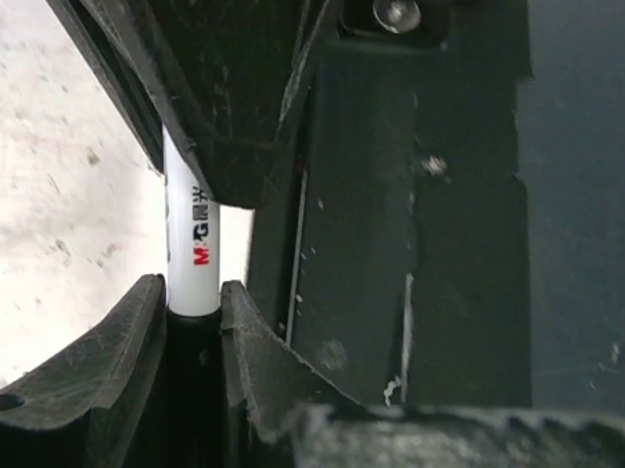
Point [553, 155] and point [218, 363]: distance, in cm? about 33.6 cm
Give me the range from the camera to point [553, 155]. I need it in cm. about 39.7 cm
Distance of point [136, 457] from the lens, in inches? about 3.1 in
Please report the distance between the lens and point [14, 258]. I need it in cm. about 31.4 cm
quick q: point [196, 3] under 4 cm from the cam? no
